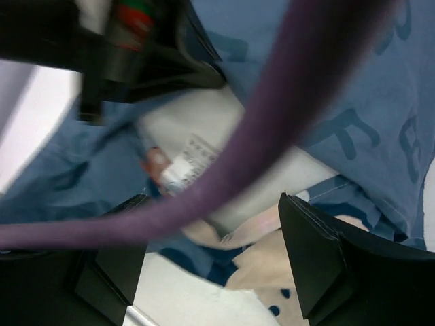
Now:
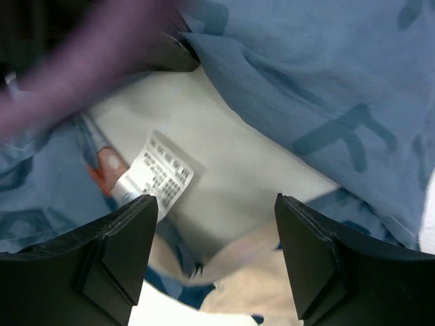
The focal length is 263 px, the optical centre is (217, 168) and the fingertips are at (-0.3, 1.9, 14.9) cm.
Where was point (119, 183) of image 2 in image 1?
[163, 175]
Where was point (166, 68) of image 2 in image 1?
[201, 86]
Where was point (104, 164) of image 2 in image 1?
[151, 160]
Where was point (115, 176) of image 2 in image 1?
[160, 169]
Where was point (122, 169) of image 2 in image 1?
[165, 164]
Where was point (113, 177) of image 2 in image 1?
[159, 170]
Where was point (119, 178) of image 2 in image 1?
[163, 171]
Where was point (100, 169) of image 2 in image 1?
[148, 164]
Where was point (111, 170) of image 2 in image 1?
[157, 165]
